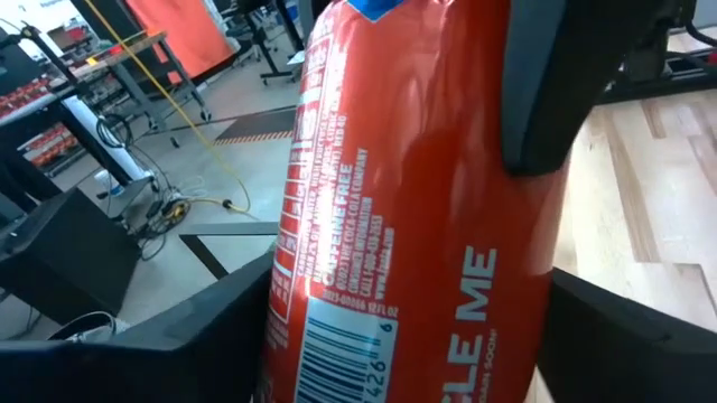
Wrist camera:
distance camera the spot at (417, 348)
[A] 0.8 centimeters
[B] 1.6 centimeters
[C] 6.4 centimeters
[D] 3.3 centimeters
[C]
How far is the spot at (417, 348) from the spot at (445, 338)? [cm]
0.5 centimeters
how far away is the spot at (541, 233) from the camera in this shot
[A] 3.3 centimeters
[B] 7.0 centimeters
[B]
The spot at (445, 338) closer than the spot at (243, 138)?
[A] Yes
[B] No
[A]
Would you say the spot at (426, 296) is behind the spot at (119, 292), depth-wise, from the camera's view?
[A] Yes
[B] No
[B]
At what distance from the camera does the spot at (511, 156) appear?
[A] 11.9 centimeters
[B] 22.6 centimeters
[C] 6.2 centimeters
[C]
